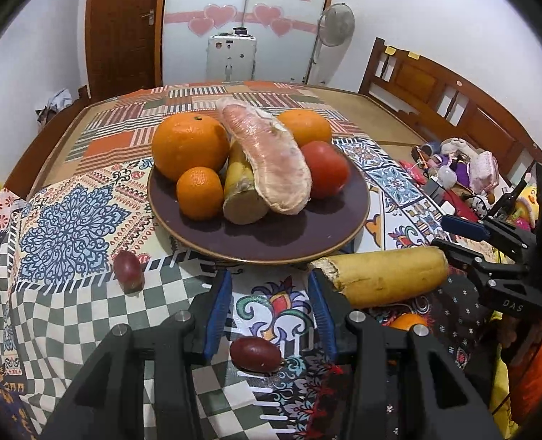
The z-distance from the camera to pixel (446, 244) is 139 mm.
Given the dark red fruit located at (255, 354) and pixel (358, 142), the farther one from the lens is pixel (358, 142).
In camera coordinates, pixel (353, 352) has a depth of 61 mm.
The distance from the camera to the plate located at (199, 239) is 135 mm.
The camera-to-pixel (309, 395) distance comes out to 93 mm.
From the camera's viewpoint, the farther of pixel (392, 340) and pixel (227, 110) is pixel (227, 110).
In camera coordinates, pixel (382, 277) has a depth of 116 mm.
